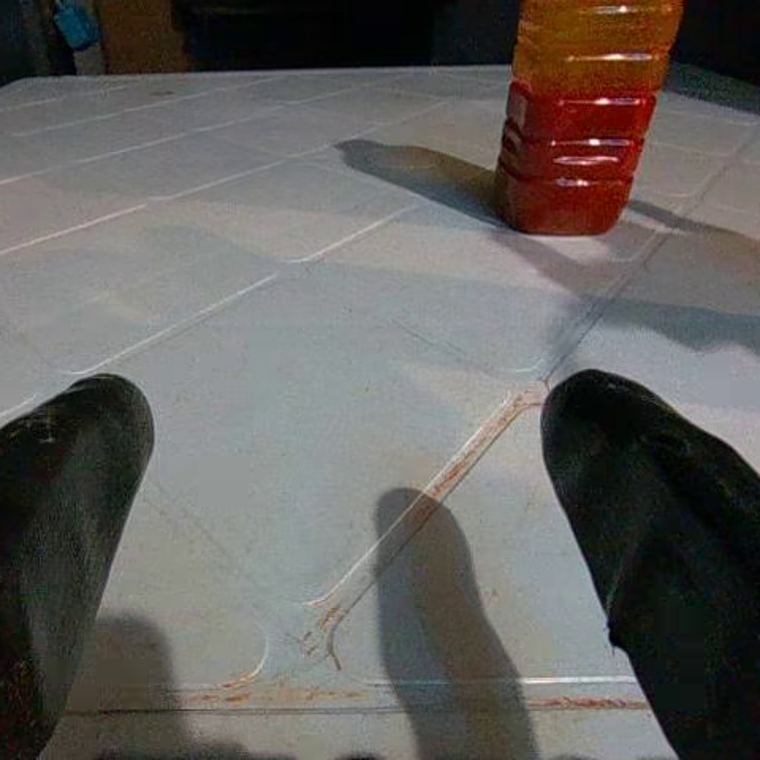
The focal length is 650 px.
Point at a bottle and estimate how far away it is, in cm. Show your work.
Pixel: (589, 56)
Edges: (508, 102), (648, 123)
Apparent size = √((648 - 508)² + (123 - 102)²) = 142 px
Real size ≈ 5.9 cm
Distance = focal length · real size / apparent size = 650 · 5.9 / 142 = 27.0 cm
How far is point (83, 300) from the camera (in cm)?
25.7
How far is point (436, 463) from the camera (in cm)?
17.3
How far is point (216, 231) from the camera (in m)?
0.317
